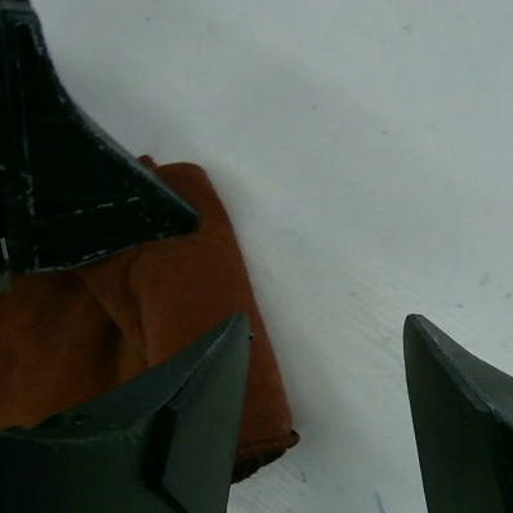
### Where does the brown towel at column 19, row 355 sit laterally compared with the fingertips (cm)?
15.5 left

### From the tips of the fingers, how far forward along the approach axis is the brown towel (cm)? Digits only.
4.5

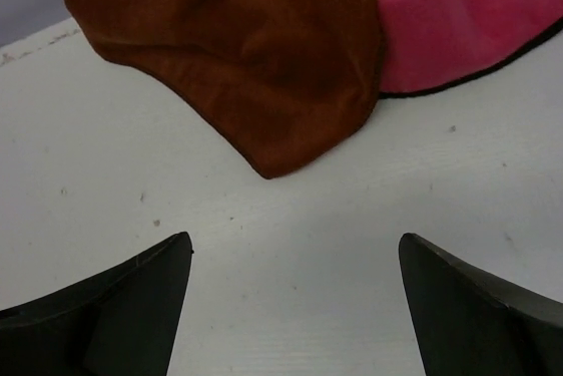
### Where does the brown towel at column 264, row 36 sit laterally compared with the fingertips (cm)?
2.2 left

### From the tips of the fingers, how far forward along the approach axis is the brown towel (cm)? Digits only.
17.7

